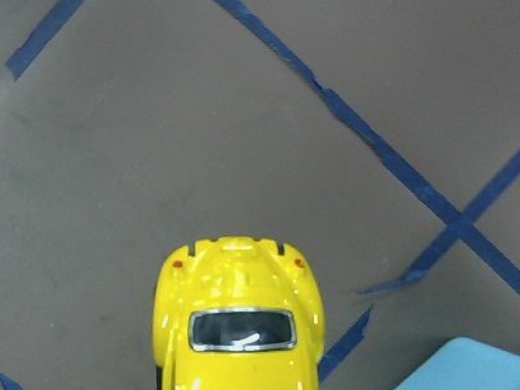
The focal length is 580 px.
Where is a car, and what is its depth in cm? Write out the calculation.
Pixel: (239, 317)
Edges: (158, 385), (318, 385)
Apparent size = 318 - 158 = 160 px
Real size ≈ 4.1 cm
Distance from the camera = focal length * real size / apparent size = 580 * 4.1 / 160 = 14.9 cm
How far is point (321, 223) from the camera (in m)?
0.325
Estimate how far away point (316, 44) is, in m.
0.312
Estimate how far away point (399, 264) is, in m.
0.327
